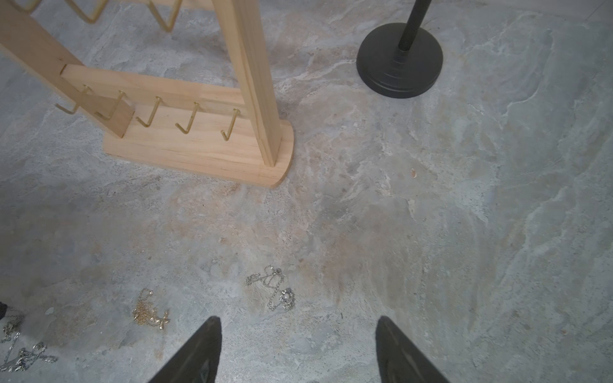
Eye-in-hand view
Which vertical edge of the picture, right or left, is furthest from the jewelry display stand at [214, 131]? -> Right.
Should a rope on the bottom bar at [199, 152] be pulled leftwards to centre it in the frame? -> No.
